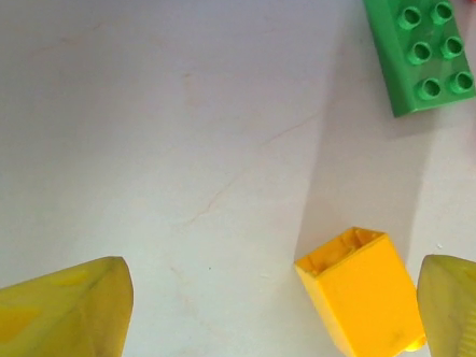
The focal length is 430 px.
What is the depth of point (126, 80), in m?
0.176
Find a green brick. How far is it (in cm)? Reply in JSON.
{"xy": [420, 41], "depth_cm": 18.1}
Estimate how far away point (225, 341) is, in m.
0.167
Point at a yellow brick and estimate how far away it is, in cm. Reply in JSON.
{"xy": [362, 293], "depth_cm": 14.7}
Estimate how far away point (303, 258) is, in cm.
17.6
